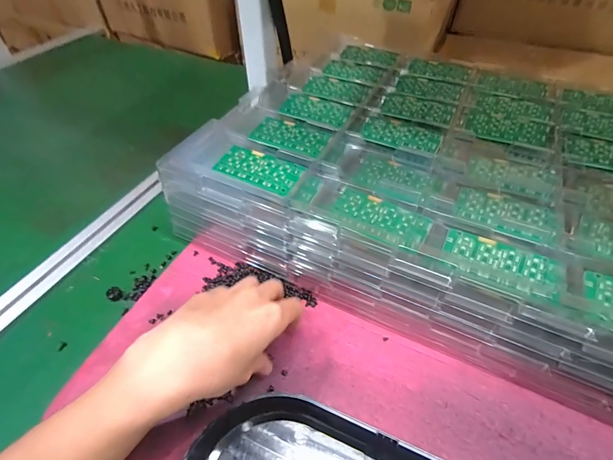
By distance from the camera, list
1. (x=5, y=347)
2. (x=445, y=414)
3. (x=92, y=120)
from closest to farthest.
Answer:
(x=445, y=414)
(x=5, y=347)
(x=92, y=120)

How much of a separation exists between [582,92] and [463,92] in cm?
17.8

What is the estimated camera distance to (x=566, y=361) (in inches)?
10.84

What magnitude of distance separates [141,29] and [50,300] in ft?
3.629

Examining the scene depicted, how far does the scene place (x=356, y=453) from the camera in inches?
10.83

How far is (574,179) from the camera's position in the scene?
382mm

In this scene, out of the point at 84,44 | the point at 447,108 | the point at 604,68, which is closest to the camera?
the point at 447,108

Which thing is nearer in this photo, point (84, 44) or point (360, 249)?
point (360, 249)

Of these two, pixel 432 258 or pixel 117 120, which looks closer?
pixel 432 258

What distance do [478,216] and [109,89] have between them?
86.0 centimetres

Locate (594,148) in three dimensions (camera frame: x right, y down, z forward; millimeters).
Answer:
(338, -95, 405)

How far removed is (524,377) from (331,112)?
0.357m

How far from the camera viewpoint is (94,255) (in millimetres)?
427

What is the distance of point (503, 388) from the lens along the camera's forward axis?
30.8 cm

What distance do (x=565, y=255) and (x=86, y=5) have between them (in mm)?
1525

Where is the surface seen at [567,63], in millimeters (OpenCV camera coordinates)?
(789, -504, 1044)

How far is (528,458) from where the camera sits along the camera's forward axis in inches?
10.86

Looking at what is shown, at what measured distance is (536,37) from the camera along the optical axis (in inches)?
44.97

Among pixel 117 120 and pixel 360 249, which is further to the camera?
pixel 117 120

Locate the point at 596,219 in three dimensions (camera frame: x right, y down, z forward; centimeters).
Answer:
(28.5, -1.1, 33.9)

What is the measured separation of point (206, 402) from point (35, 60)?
3.073 ft

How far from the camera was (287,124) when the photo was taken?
0.426 m

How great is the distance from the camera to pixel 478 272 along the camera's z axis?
11.78 inches
